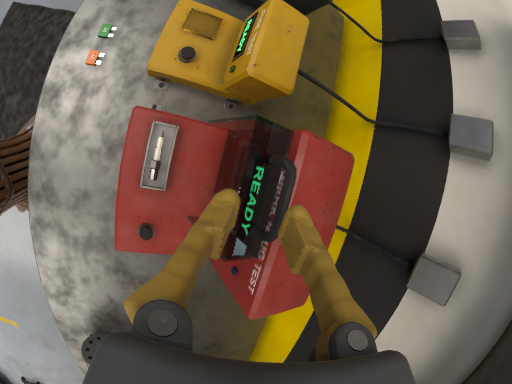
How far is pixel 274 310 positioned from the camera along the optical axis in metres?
0.256

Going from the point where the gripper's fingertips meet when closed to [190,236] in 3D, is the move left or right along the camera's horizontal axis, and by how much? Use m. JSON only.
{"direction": "left", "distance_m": 0.032}

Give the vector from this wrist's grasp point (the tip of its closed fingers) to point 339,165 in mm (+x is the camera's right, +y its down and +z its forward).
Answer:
(106, -51, 109)

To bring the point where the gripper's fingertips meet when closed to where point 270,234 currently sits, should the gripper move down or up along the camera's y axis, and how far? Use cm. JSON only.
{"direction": "down", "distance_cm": 2.0}

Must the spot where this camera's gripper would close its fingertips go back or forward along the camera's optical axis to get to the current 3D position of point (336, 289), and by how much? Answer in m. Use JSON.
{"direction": "back", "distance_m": 0.059}

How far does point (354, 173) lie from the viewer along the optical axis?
1.547 feet

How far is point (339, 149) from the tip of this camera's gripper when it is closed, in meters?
0.163

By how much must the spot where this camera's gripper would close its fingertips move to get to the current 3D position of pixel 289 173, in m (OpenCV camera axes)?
(0.025, -0.032, 0.029)

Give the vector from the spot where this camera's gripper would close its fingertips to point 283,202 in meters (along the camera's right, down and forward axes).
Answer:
(0.020, -0.008, 0.031)

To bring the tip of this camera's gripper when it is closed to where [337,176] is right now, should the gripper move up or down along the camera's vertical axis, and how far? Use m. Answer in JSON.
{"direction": "up", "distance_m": 0.037}

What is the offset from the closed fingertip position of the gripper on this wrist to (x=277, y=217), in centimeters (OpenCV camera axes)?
(1.6, 0.5, 3.4)

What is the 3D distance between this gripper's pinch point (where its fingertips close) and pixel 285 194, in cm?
4.0

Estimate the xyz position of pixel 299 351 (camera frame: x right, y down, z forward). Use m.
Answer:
(0.142, 0.520, 0.499)

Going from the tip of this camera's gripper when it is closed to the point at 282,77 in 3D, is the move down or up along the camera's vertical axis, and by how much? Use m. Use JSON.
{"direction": "up", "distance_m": 0.184}

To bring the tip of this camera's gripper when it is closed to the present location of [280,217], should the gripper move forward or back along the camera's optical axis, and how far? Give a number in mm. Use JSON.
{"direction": "forward", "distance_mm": 33}

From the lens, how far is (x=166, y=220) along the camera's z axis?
33.5cm

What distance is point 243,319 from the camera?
0.579 metres

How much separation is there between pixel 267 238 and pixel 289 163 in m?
0.068
